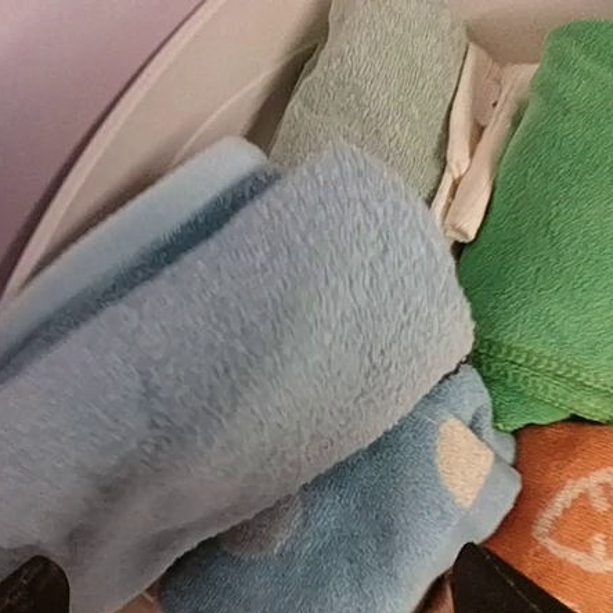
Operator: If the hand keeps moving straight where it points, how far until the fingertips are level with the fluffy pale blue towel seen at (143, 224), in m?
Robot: roughly 0.070m
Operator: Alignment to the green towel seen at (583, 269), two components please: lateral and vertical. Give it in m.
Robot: 0.104m to the right; 0.055m up
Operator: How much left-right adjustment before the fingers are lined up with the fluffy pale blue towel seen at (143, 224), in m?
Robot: 0.034m to the left
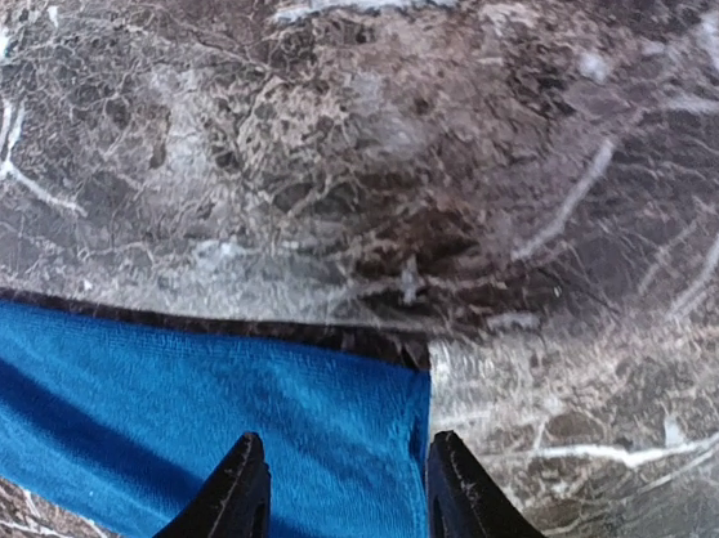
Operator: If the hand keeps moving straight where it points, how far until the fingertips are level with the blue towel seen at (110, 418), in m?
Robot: roughly 0.037m
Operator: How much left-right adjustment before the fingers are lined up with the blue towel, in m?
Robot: 0.093m to the left
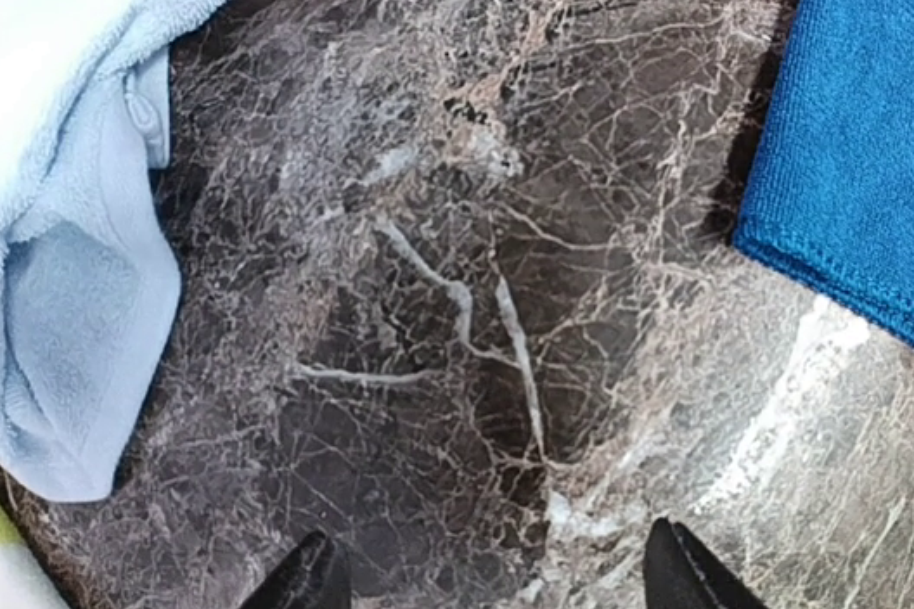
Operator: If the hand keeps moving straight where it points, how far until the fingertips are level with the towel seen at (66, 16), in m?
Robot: roughly 0.065m
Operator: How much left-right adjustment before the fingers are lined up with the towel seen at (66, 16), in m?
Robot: 0.107m to the left
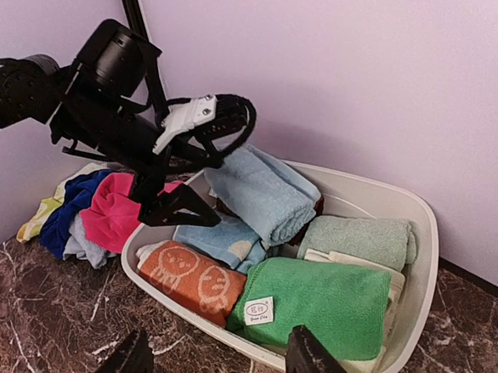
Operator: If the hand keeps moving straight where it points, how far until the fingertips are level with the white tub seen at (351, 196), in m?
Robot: roughly 0.289m
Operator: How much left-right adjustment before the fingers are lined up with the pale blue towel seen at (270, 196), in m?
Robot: 0.060m to the right
